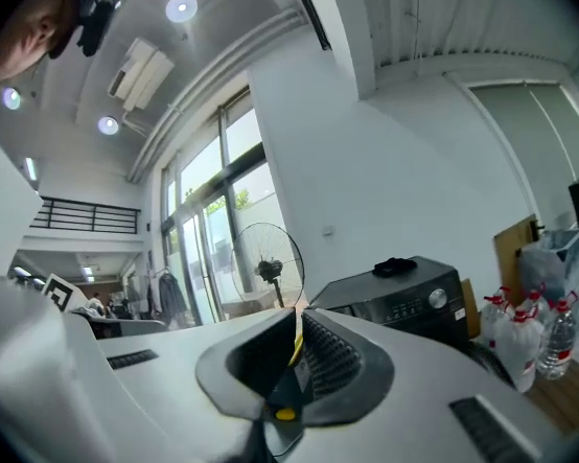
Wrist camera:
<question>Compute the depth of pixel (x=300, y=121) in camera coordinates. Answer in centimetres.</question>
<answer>153.2</answer>
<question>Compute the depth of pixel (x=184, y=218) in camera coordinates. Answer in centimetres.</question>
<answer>298.5</answer>
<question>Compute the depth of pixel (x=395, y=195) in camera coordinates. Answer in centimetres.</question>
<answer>110.2</answer>
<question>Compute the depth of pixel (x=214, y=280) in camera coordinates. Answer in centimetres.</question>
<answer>247.6</answer>
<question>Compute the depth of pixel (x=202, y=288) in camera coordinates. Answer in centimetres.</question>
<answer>265.5</answer>
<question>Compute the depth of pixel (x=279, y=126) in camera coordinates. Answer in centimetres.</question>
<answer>165.5</answer>
